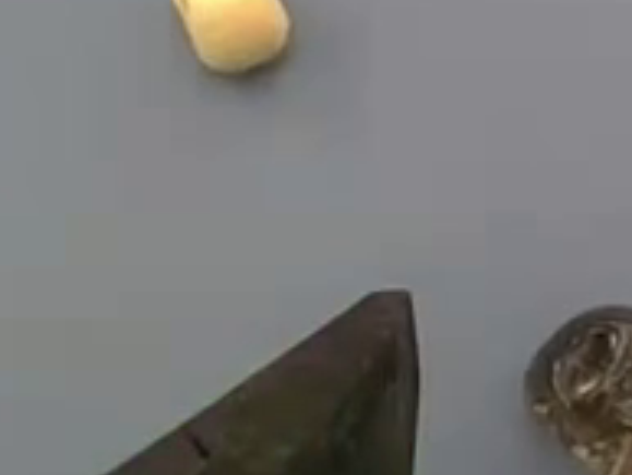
From where this photo was taken, how far away is the surface at (171, 40)?
Answer:
16.9 centimetres
Say the depth of the surface at (512, 158).
Answer:
16.0 centimetres
Depth of the surface at (31, 185) from the viewer?
Answer:
16.3 centimetres
Estimate depth: the surface at (106, 283).
Answer:
15.8 centimetres
What's the camera depth reading for the surface at (312, 34)?
Answer:
16.8 centimetres
